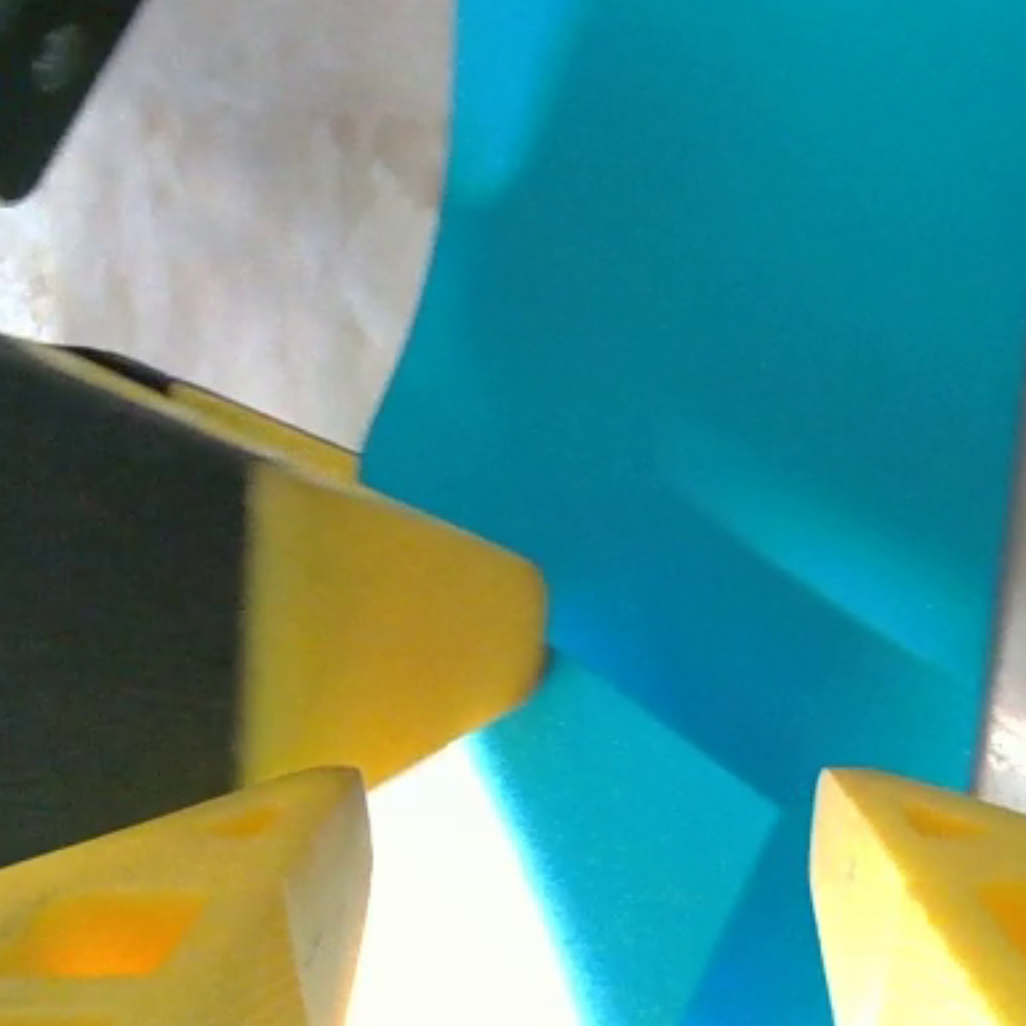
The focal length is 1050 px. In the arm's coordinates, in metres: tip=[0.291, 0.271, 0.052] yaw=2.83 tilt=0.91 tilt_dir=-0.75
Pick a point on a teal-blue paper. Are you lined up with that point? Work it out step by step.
Teal-blue paper: at (712, 371)
Going straight down, the gripper lands at: (861, 707)
Error right in the image ≈ -0.023 m
Error up in the image ≈ 0.038 m
Image right, in the arm's axes = (cos(yaw), sin(yaw)) = (cos(2.83), sin(2.83)) = (-0.952, 0.307)
Image up, in the arm's axes = (-sin(yaw), cos(yaw)) = (-0.307, -0.952)
Move = error right · image right + error up · image up = -0.023 · (-0.952, 0.307) + 0.038 · (-0.307, -0.952) = (0.010, -0.043) m
Target = tip + move = (0.291, 0.271) + (0.010, -0.043) = (0.301, 0.228) m
Distance to move = √(0.010² + (-0.043)²) = 0.044 m
Lined up (within 0.02 m)? 0.044 ≥ 0.02, so no
